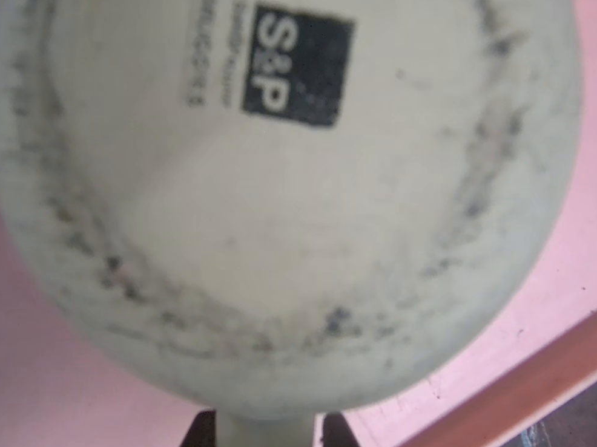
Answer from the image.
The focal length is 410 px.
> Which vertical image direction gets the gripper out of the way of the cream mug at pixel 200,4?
down
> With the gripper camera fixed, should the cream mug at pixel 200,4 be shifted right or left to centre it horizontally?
right
